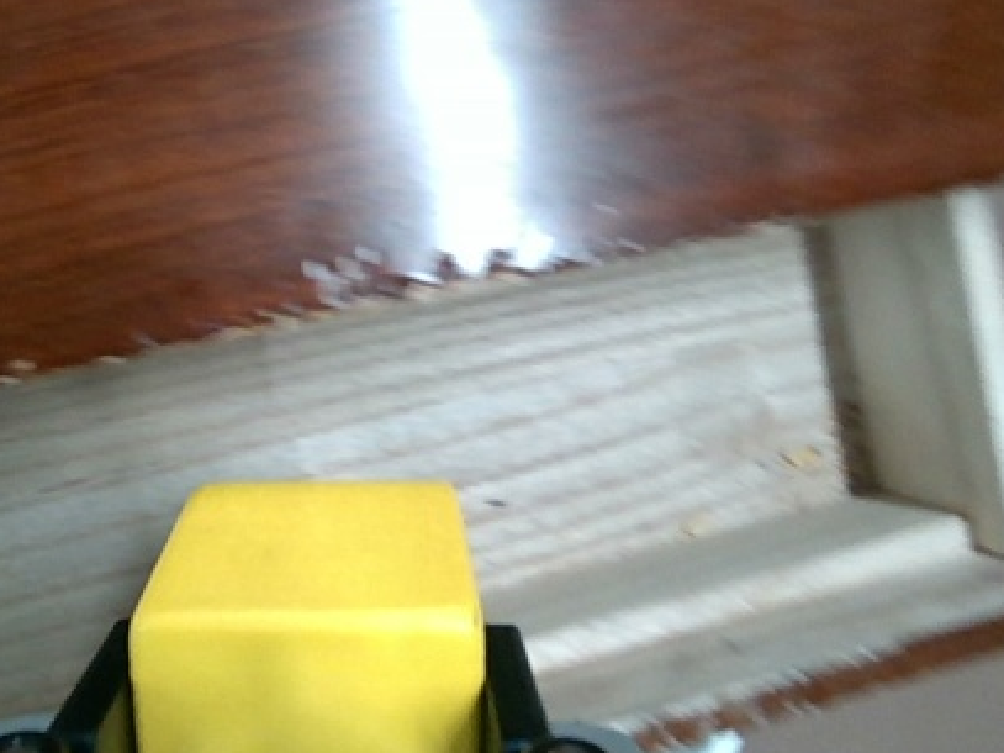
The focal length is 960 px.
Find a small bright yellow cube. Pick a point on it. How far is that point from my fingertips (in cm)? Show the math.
Where the fingertips would meet: pixel (323, 677), depth ≈ 16.4 cm
Small bright yellow cube: pixel (307, 685), depth ≈ 13.3 cm
Forward = object depth − fingertip depth = 13.3 − 16.4 = -3.1 cm
Right of the fingertips ≈ 0.0 cm
Down from the fingertips ≈ -1.0 cm
Distance = √(forward² + right² + down²) = √((-3.1)² + 0.0² + (-1.0)²) = 3.3 cm
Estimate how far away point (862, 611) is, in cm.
22.2
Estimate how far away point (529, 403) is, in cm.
26.4
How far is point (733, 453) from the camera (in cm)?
27.3
